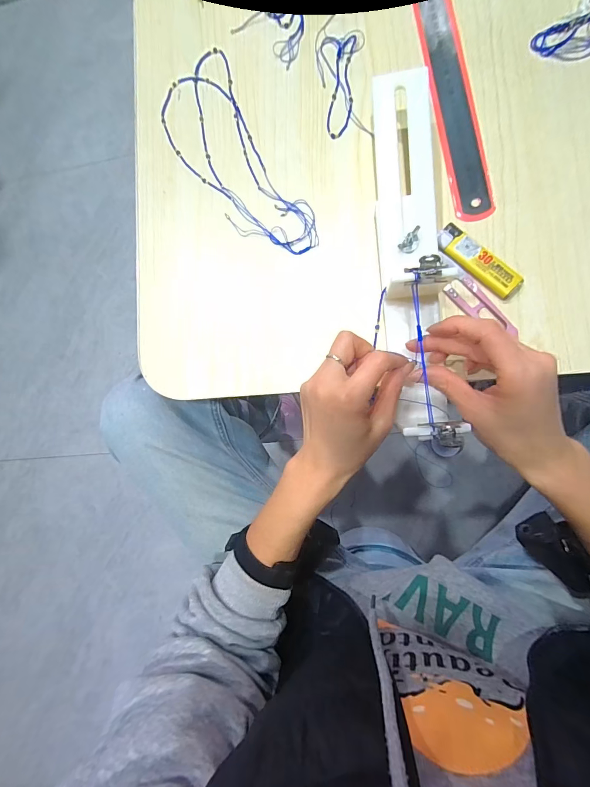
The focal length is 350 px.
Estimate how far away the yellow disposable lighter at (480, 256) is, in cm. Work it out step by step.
Edges: (440, 231), (516, 291)
True span ≈ 8.6 cm
Span in pixels = √((516 - 440)² + (291 - 231)²) = 97 px
Distance from the camera = focal length · true span / span in pixels = 350 · 8.6 / 97 = 31.0 cm
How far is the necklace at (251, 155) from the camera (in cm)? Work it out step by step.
Edges: (197, 60), (305, 253)
True span ≈ 22.6 cm
Span in pixels = √((305 - 197)² + (253 - 60)²) = 221 px
Distance from the camera = focal length · true span / span in pixels = 350 · 22.6 / 221 = 35.8 cm
